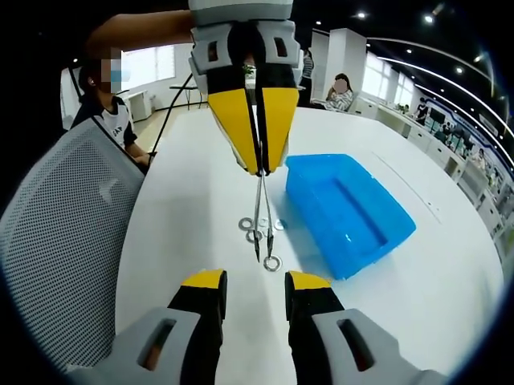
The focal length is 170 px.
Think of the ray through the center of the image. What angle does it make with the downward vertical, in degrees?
49 degrees
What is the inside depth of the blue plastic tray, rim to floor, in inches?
2.0 inches
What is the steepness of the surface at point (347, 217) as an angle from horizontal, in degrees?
1 degree
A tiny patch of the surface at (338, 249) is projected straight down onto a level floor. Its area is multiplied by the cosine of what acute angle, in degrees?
87 degrees
